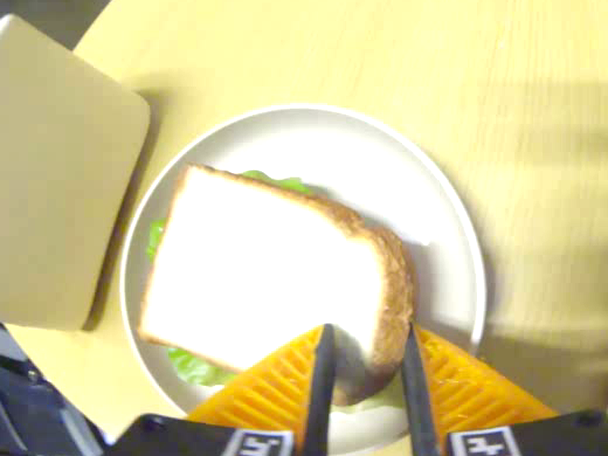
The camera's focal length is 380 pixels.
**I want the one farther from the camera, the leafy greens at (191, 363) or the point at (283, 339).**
leafy greens at (191, 363)

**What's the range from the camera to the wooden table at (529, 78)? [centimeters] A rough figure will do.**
18

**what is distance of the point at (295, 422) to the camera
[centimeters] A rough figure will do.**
9

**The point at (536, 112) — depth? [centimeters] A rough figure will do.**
17

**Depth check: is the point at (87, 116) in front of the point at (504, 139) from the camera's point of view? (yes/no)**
no

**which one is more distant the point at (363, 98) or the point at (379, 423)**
point at (363, 98)

